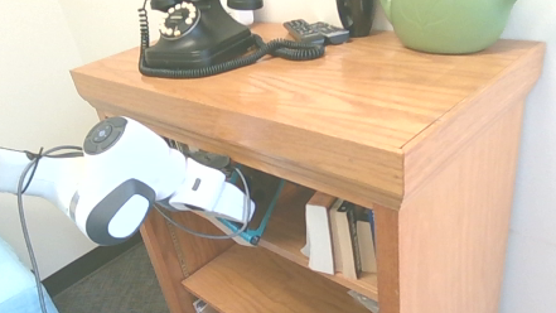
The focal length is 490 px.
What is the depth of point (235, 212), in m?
0.764
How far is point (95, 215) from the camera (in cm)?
66.0
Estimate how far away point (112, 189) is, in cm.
66.6
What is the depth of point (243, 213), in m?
0.778
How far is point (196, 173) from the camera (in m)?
0.753
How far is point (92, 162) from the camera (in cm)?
65.7
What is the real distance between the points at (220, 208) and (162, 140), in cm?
13.3
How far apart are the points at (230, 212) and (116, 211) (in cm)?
17.3
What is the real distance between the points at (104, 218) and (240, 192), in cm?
20.9
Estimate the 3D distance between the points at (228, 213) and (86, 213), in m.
0.206
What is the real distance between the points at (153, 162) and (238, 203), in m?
0.151
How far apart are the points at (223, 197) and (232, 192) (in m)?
0.016
